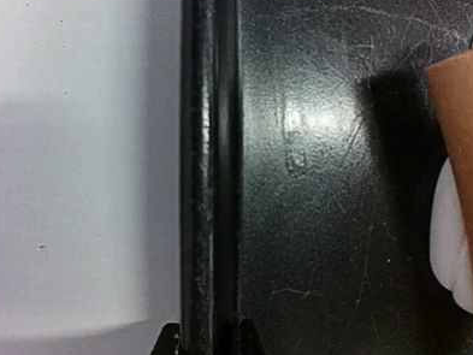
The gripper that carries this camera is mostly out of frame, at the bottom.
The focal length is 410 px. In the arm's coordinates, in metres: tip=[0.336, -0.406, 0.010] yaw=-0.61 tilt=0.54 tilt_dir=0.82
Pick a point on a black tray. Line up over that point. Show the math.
Black tray: pixel (205, 28)
Spot straight below the gripper: (203, 340)
Gap right in the picture ≈ -0.001 m
Gap up in the picture ≈ 0.073 m
Picture right, in the arm's axes = (cos(yaw), sin(yaw)) = (cos(-0.61), sin(-0.61)) = (0.820, -0.573)
Picture up, in the arm's axes = (-sin(yaw), cos(yaw)) = (0.573, 0.820)
Move = gap right × picture right + gap up × picture up = -0.001 × (0.820, -0.573) + 0.073 × (0.573, 0.820) = (0.041, 0.060) m
New position = tip + move = (0.336, -0.406) + (0.041, 0.060) = (0.377, -0.346) m
Distance to move = √(0.041² + 0.060²) = 0.073 m
Lined up to begin with (within 0.02 m)? 0.073 ≥ 0.02, so no
